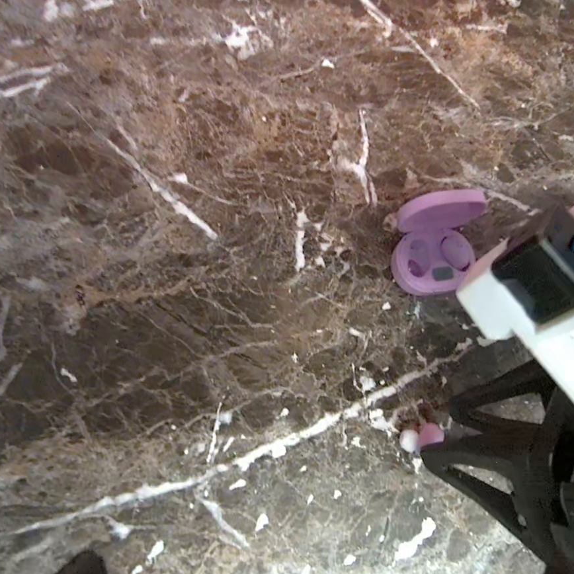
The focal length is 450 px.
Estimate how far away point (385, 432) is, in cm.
27.8
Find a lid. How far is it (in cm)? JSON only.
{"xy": [440, 210], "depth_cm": 27.3}
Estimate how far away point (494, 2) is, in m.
0.400
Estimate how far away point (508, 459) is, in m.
0.195
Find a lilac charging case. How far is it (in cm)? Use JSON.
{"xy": [431, 262], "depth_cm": 29.4}
